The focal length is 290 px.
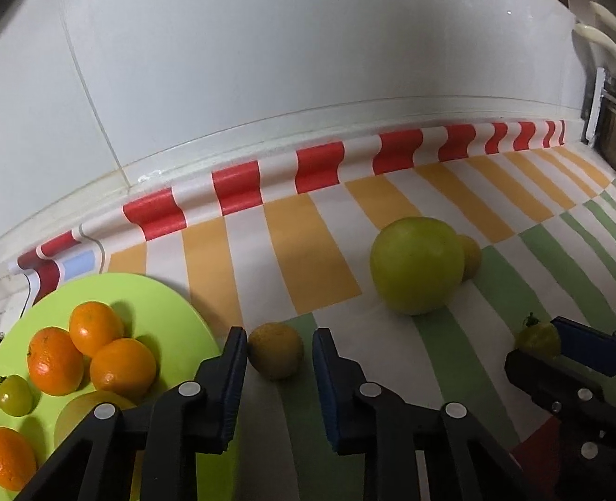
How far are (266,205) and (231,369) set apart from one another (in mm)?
156

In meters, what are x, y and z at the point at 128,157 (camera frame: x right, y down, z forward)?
(-0.137, -0.074, 0.182)

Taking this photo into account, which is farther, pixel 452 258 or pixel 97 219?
pixel 97 219

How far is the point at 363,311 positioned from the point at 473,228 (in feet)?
0.360

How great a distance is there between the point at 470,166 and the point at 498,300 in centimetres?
15.9

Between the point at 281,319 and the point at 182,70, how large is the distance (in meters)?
0.178

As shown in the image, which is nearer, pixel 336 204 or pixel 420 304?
pixel 420 304

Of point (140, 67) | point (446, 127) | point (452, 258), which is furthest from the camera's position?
point (446, 127)

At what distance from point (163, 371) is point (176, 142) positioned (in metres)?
0.163

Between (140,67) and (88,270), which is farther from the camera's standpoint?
(88,270)

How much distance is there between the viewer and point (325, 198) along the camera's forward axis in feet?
0.726

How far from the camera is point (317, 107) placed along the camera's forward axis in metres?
0.210

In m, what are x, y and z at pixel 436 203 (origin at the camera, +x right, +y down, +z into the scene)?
(0.100, -0.037, 0.206)

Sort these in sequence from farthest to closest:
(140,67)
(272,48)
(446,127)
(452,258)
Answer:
(446,127), (272,48), (140,67), (452,258)

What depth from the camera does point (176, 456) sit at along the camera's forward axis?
4.6cm

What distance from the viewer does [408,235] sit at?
0.123 meters

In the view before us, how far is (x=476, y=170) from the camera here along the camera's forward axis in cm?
23.9

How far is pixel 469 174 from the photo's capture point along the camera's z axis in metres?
0.234

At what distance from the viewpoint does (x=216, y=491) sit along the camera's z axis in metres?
0.074

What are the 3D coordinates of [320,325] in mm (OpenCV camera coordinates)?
(7, 38, 144)

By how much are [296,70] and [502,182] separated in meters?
0.209

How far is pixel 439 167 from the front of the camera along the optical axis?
0.245m

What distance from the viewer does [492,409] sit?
0.325 ft
